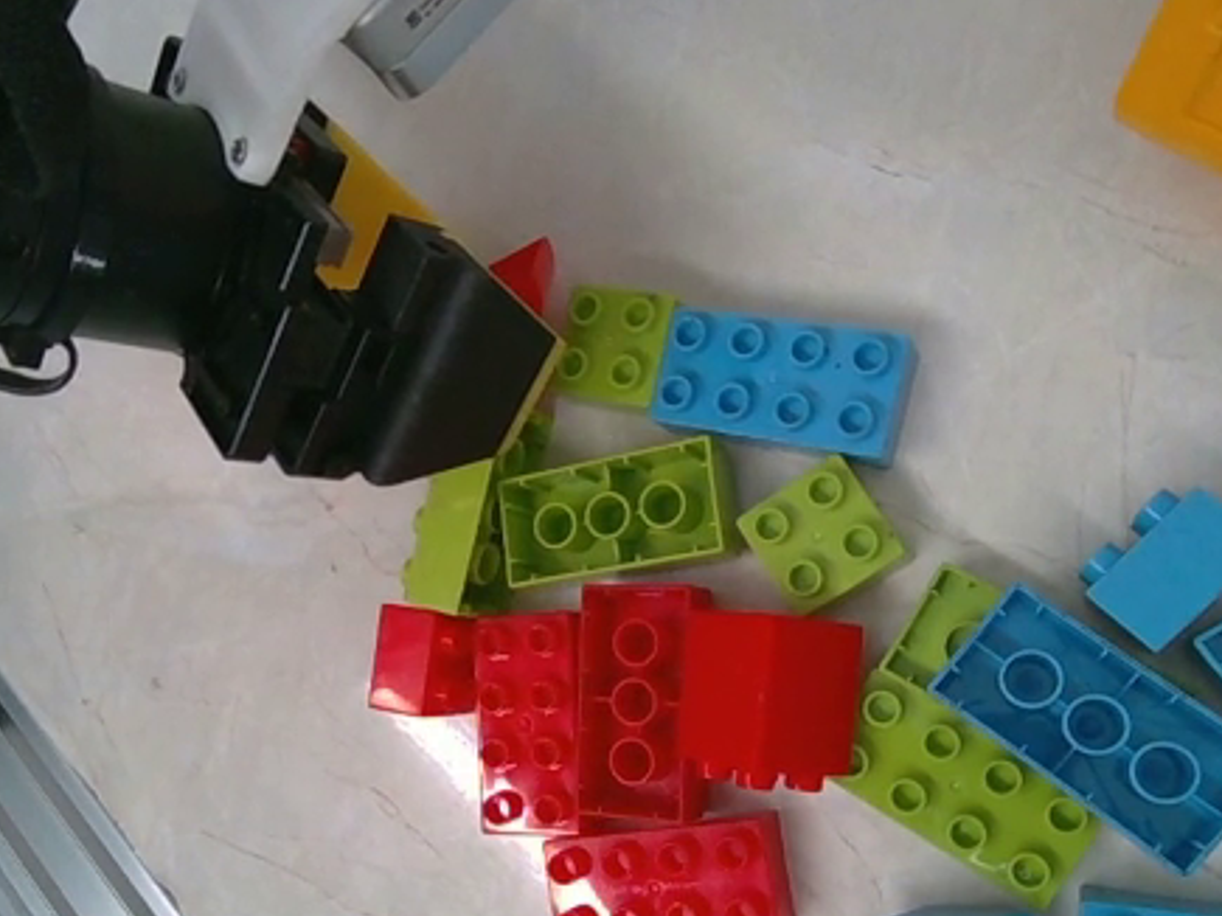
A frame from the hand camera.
[request] Tell me how wide the studs-up lime brick seen at <821, 535> is. [cm]
[reply] 3.1
[request] Could you tell me how far apart the studs-up lime brick seen at <821, 535> and the lime green brick seen at <939, 774> really are? [cm]
[reply] 6.7
[request] What's the distance to the blue brick seen at <1037, 681> from the camera position? [cm]
[reply] 24.6
[request] From the camera, how far is the lime green brick seen at <939, 774>? [cm]
[reply] 27.5
